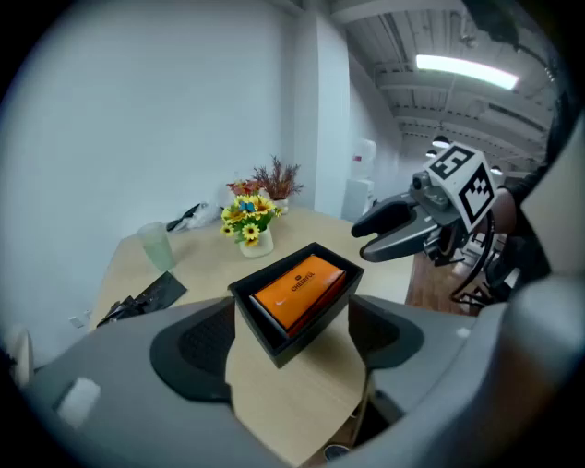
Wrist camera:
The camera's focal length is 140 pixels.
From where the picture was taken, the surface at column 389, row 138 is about 118.2 inches away.
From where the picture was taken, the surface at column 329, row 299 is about 8.7 inches away.
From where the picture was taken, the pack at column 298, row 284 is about 8.8 inches away.
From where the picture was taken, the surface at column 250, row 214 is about 13.0 inches away.
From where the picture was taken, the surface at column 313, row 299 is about 7.8 inches away.
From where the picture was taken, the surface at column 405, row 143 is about 136.1 inches away.
